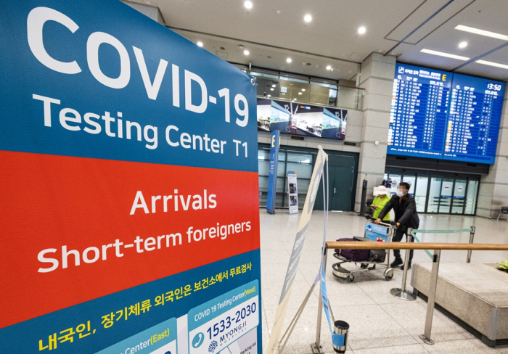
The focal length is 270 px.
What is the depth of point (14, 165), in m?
1.703
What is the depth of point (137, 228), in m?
1.901
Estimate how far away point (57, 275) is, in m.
1.759
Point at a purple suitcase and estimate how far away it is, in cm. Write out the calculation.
Pixel: (354, 252)
Edges: (337, 240), (368, 257)
Size in the image = sqrt((368 - 337)**2 + (257 - 240)**2) = 35 px
Physical size ~ 60.9 cm
Depth = focal length * physical size / size in the image = 270 * 60.9 / 35 = 469.8 cm
